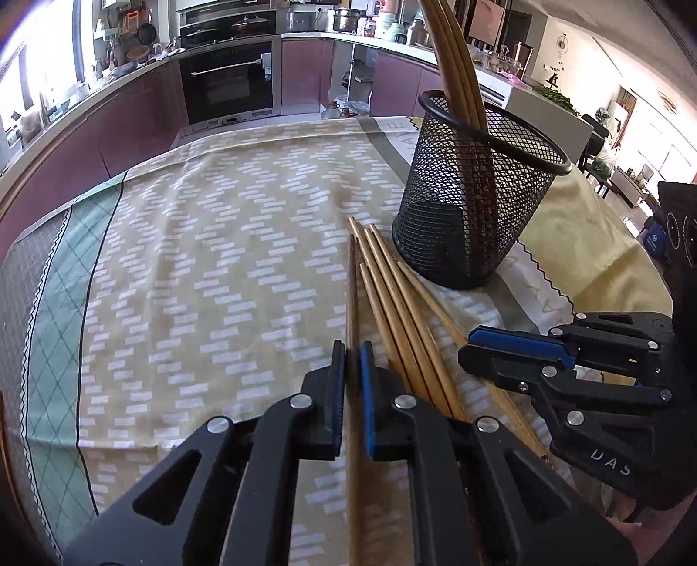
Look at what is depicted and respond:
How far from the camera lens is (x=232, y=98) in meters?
1.701

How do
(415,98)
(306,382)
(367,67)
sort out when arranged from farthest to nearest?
(367,67) → (415,98) → (306,382)

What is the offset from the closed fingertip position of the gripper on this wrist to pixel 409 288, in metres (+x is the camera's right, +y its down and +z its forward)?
(0.035, -0.031, 0.026)

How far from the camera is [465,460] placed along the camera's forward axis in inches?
2.52

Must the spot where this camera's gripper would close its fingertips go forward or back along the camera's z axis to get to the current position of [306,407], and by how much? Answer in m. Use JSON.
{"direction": "back", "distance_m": 0.053}

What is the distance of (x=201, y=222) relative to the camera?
17.3cm

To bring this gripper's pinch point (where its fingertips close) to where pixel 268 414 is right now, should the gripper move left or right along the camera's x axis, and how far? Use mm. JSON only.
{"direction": "left", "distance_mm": 25}

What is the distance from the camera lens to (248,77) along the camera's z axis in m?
1.594

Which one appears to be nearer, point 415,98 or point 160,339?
point 160,339

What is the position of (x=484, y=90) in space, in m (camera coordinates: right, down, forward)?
(0.370, -0.530, 0.531)

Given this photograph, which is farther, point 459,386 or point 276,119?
point 276,119

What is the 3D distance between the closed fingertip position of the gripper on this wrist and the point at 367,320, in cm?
2.1

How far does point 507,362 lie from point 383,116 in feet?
4.396

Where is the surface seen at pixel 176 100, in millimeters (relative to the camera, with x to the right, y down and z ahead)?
(-1408, -1468, 1441)

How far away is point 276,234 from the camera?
173 millimetres

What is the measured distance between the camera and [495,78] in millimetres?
472

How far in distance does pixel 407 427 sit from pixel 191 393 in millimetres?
104

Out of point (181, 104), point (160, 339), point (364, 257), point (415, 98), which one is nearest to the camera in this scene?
point (160, 339)

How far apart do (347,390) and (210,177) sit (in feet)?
0.689

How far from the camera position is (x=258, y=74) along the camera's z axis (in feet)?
5.262

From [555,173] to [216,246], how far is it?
196mm

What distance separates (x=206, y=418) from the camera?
10.2cm

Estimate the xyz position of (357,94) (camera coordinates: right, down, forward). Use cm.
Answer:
(4.7, -118.3, 139.1)

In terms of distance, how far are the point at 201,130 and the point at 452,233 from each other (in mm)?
2504

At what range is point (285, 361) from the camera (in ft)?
0.411

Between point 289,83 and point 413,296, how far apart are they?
2.411 m

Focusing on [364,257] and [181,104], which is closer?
[364,257]
